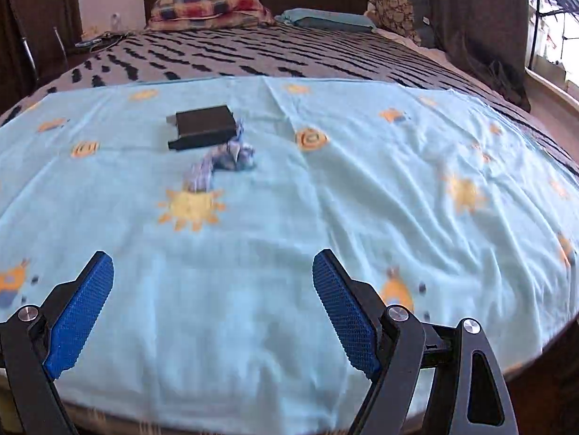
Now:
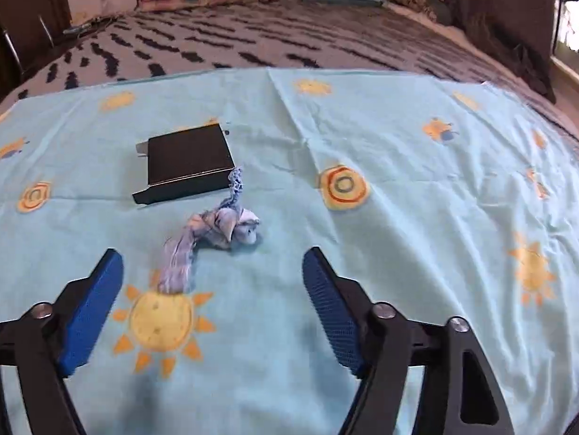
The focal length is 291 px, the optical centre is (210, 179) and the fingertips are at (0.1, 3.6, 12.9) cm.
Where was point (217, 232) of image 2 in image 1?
[228, 155]
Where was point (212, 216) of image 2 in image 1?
[224, 146]
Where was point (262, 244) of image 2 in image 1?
[257, 167]
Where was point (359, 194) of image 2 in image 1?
[322, 142]
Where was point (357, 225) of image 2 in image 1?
[320, 158]
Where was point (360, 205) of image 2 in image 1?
[322, 148]
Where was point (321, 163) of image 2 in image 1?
[297, 129]
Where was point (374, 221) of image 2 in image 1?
[332, 156]
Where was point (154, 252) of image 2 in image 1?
[184, 173]
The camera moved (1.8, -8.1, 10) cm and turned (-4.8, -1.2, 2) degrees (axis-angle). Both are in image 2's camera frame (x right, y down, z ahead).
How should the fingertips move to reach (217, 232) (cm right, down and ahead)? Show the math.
In image 1: (228, 155)
Lens distortion: small
With the camera's turn undone = (228, 155) rotated by (4.8, 1.2, -2) degrees = (233, 129)
Disparity in y = 129 − 232 = -103 px
Pixels from centre = 129 − 179 = -50 px
Depth = (focal length × move down − pixels from centre × move ahead) ÷ disparity = (291 × (-8.1) − (-50) × 10) ÷ (-103) = (-2357.1 − (-500)) ÷ (-103) = -1857.1 ÷ (-103) = 18.0 cm
Right of the camera = (x − centre x) × depth ÷ focal length = (217 − 210) × 18.0 ÷ 291 = 0.4 cm
Down from the camera = (y − centre y) × depth ÷ focal length = (232 − 179) × 18.0 ÷ 291 = 3.3 cm
Offset = (right, down, depth) − fingertips = (0.4, 3.3, 18.0) − (0.1, 3.6, 12.9) = (0.3, -0.3, 5.1) cm
Is that point where the fingertips would close? no
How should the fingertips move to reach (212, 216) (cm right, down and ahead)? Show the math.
In image 1: (224, 146)
Lens distortion: small
With the camera's turn undone = (224, 146) rotated by (4.8, 1.2, -2) degrees = (229, 120)
Disparity in y = 120 − 216 = -96 px
Pixels from centre = 120 − 179 = -59 px
Depth = (focal length × move down − pixels from centre × move ahead) ÷ disparity = (291 × (-8.1) − (-59) × 10) ÷ (-96) = (-2357.1 − (-590)) ÷ (-96) = -1767.1 ÷ (-96) = 18.4 cm
Right of the camera = (x − centre x) × depth ÷ focal length = (212 − 210) × 18.4 ÷ 291 = 0.1 cm
Down from the camera = (y − centre y) × depth ÷ focal length = (216 − 179) × 18.4 ÷ 291 = 2.3 cm
Offset = (right, down, depth) − fingertips = (0.1, 2.3, 18.4) − (0.1, 3.6, 12.9) = (0.0, -1.3, 5.5) cm
Is that point where the fingertips would close? no
